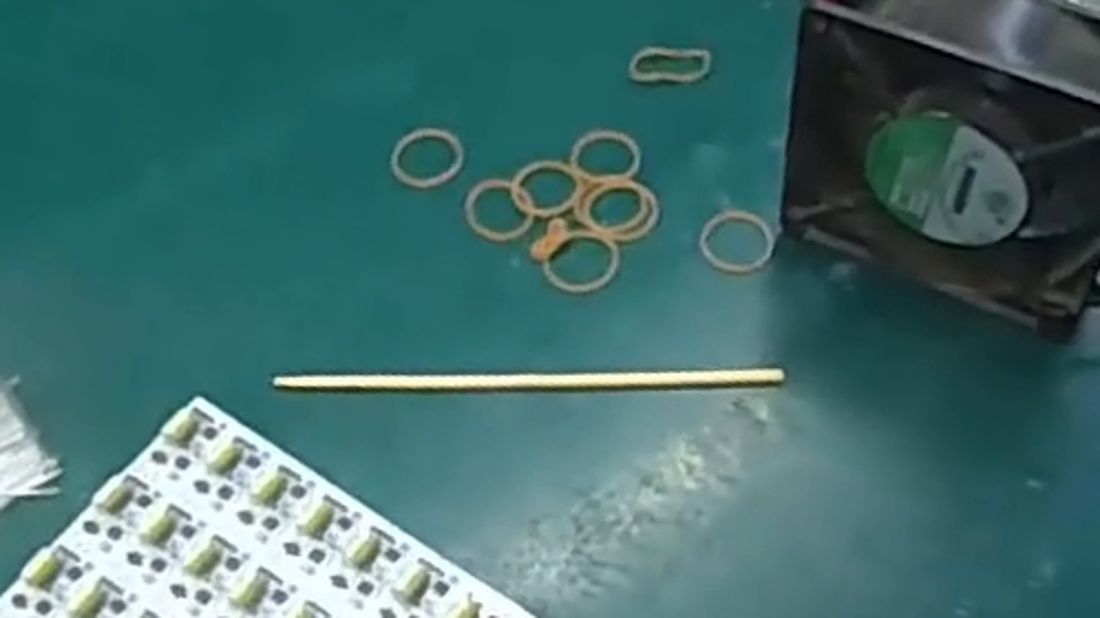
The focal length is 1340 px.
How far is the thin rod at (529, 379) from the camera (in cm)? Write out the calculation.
Edge pixels: (273, 388), (784, 376)
Physical size ≈ 19.6 cm
Size in pixels = √((784 - 273)² + (388 - 376)²) = 511 px
Distance = focal length · physical size / size in pixels = 1340 · 19.6 / 511 = 51.4 cm
